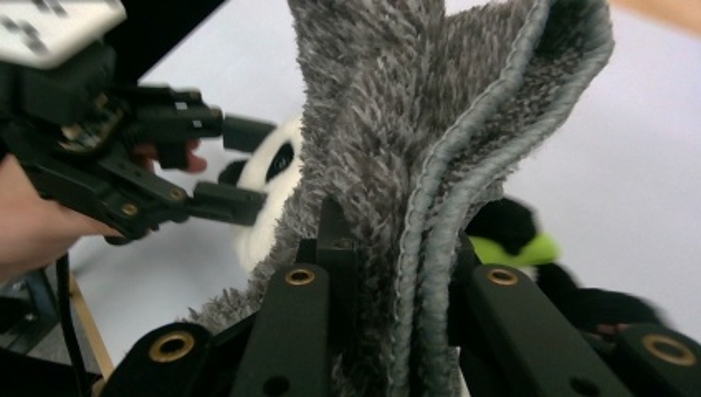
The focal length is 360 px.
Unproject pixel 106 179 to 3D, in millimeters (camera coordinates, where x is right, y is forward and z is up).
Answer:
(-127, 186, 10)

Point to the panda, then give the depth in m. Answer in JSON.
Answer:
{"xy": [273, 166], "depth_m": 0.222}

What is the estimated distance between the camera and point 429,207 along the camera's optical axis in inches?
3.05

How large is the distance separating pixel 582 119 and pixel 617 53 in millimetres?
65

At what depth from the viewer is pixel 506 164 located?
0.257 ft

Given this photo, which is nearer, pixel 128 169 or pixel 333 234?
pixel 333 234

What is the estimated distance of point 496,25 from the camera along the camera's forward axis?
0.09 m

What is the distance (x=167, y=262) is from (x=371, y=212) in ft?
0.98

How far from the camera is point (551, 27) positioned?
83 millimetres

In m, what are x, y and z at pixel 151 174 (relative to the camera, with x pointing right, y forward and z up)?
(-0.106, 0.191, 0.013)

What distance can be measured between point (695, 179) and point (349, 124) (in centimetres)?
26.4

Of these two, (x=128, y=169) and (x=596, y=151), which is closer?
(x=128, y=169)

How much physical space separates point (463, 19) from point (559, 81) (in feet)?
0.09

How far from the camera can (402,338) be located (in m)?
0.07

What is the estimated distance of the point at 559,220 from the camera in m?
0.25

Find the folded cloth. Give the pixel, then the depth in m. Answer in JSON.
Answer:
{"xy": [414, 100], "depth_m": 0.089}

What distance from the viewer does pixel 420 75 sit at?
9.0cm

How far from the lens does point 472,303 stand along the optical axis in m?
0.07
